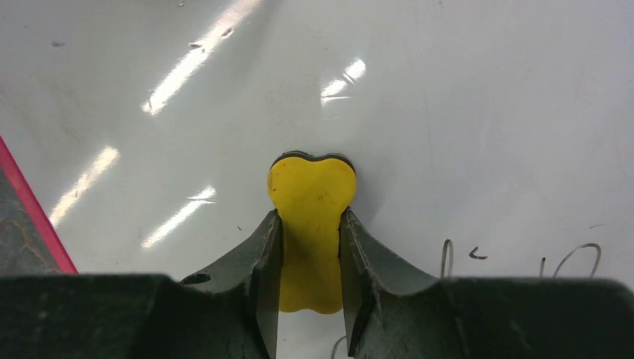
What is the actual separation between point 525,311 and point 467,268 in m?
0.152

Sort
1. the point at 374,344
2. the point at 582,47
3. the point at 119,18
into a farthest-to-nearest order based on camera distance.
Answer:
the point at 582,47 > the point at 119,18 > the point at 374,344

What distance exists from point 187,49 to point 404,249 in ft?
0.446

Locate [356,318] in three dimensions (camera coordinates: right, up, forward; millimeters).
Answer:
(10, -35, 82)

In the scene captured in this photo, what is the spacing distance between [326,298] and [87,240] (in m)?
0.116

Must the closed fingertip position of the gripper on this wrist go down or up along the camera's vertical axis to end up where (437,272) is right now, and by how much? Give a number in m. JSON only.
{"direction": "down", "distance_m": 0.031}

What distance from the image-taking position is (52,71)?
13.6 cm

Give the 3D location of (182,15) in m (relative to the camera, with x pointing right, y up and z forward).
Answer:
(-0.054, 0.068, 0.131)

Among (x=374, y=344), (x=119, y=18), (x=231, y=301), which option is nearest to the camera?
(x=231, y=301)

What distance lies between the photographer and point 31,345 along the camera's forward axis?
30 mm

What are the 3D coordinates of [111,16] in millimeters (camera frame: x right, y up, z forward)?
(-83, 67, 131)

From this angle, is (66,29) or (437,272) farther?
(437,272)

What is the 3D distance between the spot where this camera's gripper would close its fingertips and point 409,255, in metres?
0.055

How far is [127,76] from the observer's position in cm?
13.7

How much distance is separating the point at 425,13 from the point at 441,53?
18mm

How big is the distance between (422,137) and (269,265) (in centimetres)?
9.9

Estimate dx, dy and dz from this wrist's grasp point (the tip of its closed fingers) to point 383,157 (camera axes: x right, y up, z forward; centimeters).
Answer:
(3.3, 2.8, 0.1)

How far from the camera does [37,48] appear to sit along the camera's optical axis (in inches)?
5.27

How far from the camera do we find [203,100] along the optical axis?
140mm

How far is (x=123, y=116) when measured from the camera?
14.0 cm

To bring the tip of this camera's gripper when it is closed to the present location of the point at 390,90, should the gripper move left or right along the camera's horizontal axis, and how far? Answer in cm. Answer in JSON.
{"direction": "right", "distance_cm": 3.5}

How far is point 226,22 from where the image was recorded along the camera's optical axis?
0.132m

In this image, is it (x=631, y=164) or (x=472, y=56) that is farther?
(x=631, y=164)

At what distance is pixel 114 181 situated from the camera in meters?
0.146

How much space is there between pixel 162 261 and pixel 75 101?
0.268 feet

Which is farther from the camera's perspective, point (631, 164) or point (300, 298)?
point (631, 164)

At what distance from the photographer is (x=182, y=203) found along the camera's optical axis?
150 mm
